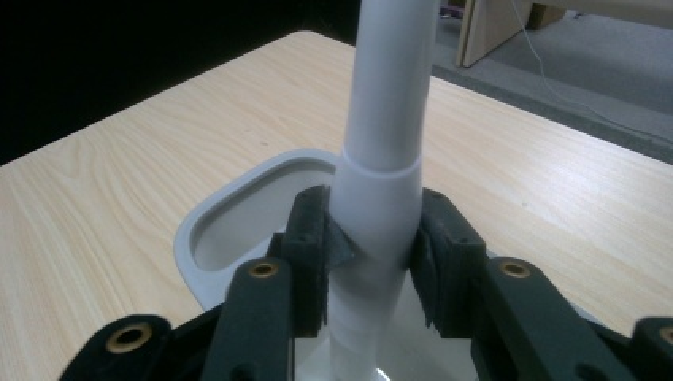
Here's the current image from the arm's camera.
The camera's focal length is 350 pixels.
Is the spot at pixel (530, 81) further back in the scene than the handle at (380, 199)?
Yes
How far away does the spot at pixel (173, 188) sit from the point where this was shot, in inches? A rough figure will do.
12 in
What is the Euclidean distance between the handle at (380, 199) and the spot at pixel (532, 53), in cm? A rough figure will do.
201 cm
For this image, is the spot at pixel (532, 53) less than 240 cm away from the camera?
Yes
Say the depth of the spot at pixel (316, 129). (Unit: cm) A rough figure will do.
34 cm
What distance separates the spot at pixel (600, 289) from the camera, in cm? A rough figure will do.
22 cm
